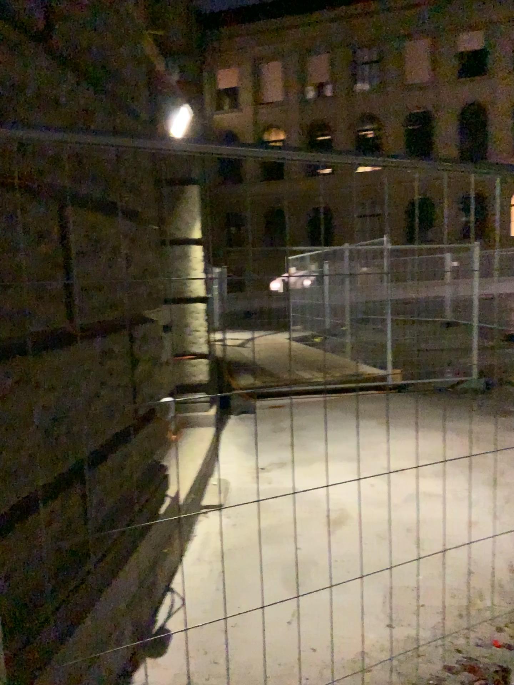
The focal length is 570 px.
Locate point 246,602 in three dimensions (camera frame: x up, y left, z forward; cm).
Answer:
(-130, 5, 279)

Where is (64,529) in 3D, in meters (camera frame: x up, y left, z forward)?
(-0.60, 0.59, 1.77)

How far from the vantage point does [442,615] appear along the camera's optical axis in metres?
2.68

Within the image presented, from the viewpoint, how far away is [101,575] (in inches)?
81.7

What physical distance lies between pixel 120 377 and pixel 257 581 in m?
1.32

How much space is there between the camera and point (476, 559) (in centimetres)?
302

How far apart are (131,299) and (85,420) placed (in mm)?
740

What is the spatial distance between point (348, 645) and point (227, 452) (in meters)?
2.02

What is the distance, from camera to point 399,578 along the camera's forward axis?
2.98 m

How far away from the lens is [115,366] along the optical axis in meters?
2.46

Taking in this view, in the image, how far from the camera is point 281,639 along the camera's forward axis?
8.27 feet

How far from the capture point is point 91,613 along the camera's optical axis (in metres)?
2.05

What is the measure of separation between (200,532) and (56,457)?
1746mm

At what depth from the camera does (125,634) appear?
85.2 inches

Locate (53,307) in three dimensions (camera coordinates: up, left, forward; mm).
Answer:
(94, 699, 1972)

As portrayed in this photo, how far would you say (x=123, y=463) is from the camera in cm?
243
